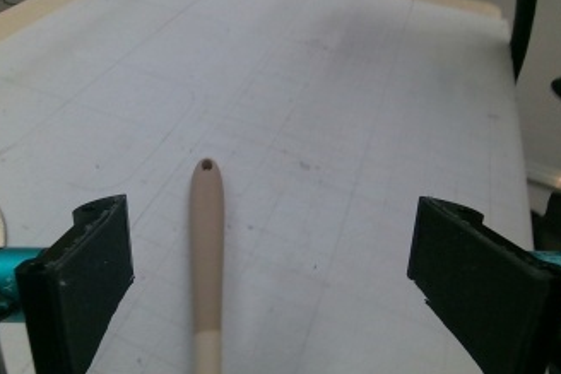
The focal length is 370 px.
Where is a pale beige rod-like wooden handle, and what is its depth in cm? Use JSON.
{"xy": [207, 192], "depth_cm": 25.8}
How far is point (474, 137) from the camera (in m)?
0.322
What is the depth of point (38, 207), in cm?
25.1
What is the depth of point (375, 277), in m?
0.230
